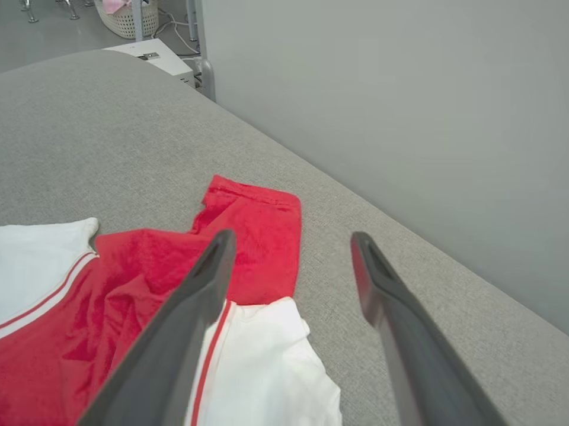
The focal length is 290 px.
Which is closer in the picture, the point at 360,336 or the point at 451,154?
the point at 360,336

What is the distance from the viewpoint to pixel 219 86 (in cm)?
78.6

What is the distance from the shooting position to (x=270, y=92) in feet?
2.150

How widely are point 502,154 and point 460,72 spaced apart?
0.425ft

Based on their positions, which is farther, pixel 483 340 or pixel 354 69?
pixel 354 69

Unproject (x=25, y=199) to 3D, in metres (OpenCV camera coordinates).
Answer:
(-0.269, -0.014, 0.291)

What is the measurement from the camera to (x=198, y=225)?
0.277m

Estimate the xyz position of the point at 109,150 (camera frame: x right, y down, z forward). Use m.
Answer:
(-0.210, -0.075, 0.345)

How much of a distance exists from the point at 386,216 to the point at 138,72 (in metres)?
0.457

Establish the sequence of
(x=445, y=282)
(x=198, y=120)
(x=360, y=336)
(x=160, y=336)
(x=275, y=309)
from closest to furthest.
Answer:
1. (x=160, y=336)
2. (x=275, y=309)
3. (x=360, y=336)
4. (x=445, y=282)
5. (x=198, y=120)

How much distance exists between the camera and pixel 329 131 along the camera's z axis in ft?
1.962

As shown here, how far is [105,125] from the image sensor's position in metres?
0.373

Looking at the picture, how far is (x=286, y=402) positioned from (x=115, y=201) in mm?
250

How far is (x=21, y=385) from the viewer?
193mm

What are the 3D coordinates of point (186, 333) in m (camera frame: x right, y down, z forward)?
(-0.024, 0.030, 0.070)

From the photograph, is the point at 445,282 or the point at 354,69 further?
the point at 354,69

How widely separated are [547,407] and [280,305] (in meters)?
0.247

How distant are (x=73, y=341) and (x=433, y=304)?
0.311m

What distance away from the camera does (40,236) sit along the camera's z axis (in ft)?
0.868

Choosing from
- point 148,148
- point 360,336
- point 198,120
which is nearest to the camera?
point 360,336

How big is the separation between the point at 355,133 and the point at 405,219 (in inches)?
7.94

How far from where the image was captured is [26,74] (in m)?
0.445

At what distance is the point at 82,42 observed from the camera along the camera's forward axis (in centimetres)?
125.2
